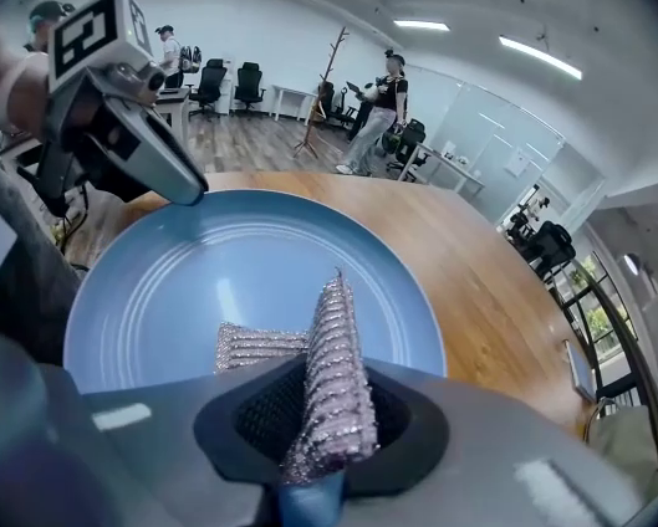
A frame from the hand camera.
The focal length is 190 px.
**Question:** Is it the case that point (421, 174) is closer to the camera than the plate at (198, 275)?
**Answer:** No.

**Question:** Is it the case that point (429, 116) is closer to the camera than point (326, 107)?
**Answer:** Yes.

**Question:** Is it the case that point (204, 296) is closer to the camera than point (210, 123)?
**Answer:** Yes.

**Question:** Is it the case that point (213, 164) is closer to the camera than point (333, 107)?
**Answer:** Yes.

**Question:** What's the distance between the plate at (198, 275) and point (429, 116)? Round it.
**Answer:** 4.6 meters.

